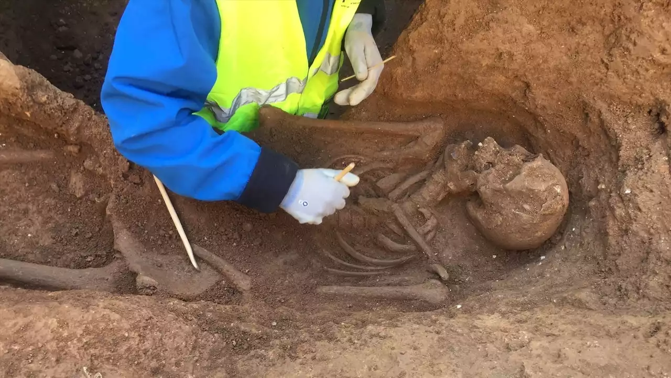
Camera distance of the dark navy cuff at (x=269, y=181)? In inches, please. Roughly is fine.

40

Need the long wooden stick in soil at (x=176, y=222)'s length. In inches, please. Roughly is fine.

7

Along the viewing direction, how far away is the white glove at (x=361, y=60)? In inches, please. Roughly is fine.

45

